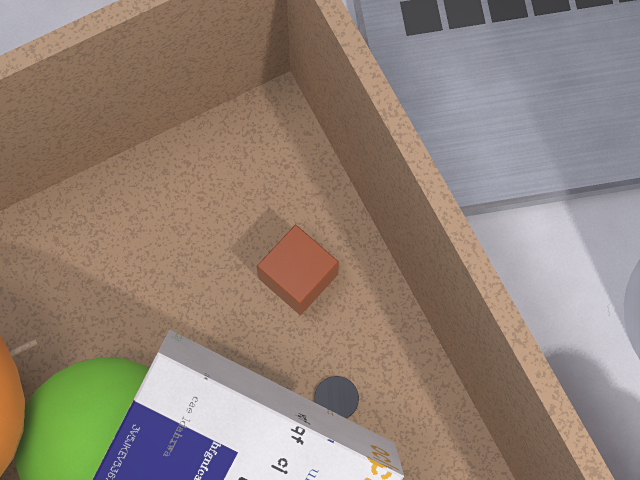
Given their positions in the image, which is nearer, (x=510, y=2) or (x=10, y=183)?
(x=10, y=183)

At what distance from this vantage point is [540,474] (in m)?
0.49

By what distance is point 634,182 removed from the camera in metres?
0.57

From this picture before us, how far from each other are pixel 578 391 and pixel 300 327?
0.12 meters

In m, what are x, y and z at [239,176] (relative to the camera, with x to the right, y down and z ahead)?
(-0.035, -0.027, 0.574)

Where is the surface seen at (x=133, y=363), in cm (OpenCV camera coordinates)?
(-7.1, 4.7, 50.5)

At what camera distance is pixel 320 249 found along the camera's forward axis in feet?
1.78

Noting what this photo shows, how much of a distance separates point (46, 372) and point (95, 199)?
77 millimetres

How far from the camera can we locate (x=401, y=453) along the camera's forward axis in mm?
544

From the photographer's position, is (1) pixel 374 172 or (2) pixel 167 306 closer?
(1) pixel 374 172

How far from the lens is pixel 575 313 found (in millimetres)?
562

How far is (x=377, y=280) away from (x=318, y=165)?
5.7 cm

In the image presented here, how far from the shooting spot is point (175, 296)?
0.56 meters

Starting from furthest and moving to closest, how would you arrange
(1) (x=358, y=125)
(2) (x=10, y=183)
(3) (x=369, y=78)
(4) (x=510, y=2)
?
1. (4) (x=510, y=2)
2. (2) (x=10, y=183)
3. (1) (x=358, y=125)
4. (3) (x=369, y=78)

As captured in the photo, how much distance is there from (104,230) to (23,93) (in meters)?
0.10

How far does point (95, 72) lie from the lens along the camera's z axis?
0.49 metres

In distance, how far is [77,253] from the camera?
565 mm

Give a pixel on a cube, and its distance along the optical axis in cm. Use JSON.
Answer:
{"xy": [298, 269], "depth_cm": 53.9}
